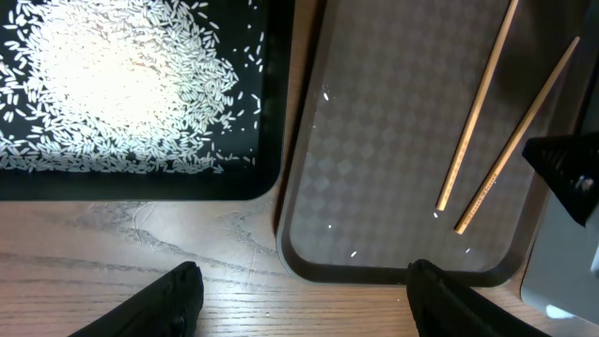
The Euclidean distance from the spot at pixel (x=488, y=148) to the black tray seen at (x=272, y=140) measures 227 mm.
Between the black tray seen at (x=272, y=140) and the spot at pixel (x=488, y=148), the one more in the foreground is the black tray seen at (x=272, y=140).
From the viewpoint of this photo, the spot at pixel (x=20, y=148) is 196 mm away.
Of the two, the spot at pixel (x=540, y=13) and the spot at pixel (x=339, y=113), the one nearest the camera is the spot at pixel (x=339, y=113).
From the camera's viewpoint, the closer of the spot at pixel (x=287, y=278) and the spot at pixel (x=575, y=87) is the spot at pixel (x=287, y=278).
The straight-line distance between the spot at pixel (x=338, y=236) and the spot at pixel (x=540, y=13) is 291 mm.
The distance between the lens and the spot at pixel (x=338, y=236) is 276 mm.
